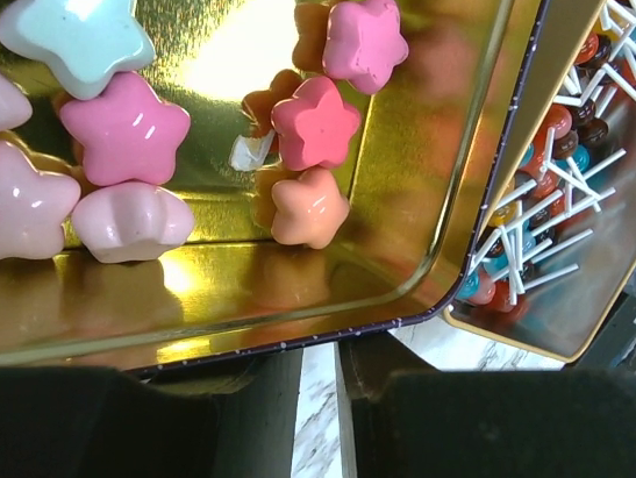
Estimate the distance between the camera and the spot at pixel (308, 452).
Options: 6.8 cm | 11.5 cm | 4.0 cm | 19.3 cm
19.3 cm
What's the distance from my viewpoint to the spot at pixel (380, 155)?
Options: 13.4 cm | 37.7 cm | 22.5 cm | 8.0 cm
13.4 cm
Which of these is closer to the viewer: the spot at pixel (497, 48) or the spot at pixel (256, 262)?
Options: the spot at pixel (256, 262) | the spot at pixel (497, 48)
the spot at pixel (497, 48)
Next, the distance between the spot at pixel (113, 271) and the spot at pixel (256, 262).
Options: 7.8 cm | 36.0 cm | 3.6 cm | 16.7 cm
3.6 cm
